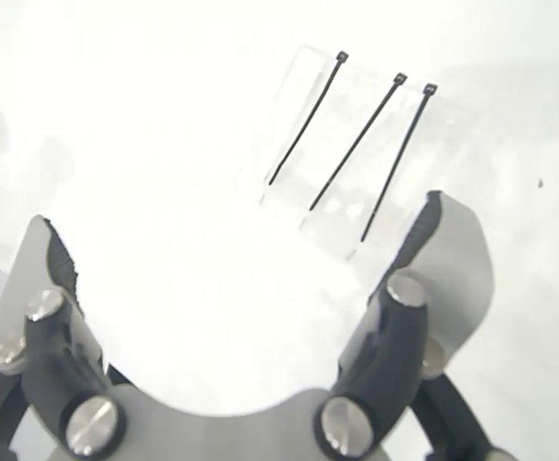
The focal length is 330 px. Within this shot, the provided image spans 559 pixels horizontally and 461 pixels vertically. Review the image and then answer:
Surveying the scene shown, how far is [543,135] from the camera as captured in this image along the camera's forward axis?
0.173 meters

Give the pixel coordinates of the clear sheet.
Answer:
[305,176]

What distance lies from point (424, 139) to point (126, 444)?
0.197 meters

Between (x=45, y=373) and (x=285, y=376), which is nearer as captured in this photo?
(x=45, y=373)

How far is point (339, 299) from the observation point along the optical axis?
23.7cm

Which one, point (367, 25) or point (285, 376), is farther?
point (285, 376)

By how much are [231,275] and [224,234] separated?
0.034 meters

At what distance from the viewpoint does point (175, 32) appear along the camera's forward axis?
0.788ft

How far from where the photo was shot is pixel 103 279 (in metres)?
0.339

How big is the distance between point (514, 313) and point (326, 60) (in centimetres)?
18.2

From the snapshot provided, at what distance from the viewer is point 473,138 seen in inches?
7.24

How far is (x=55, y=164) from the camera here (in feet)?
1.094

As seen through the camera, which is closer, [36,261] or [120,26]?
[36,261]

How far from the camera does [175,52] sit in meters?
0.245

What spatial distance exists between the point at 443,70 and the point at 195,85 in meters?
0.173

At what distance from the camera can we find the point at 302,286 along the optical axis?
0.807 ft

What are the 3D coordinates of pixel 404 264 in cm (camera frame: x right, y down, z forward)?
(3.2, 0.8, 9.1)

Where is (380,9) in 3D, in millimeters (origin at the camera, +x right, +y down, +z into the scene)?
(59, -131, 184)
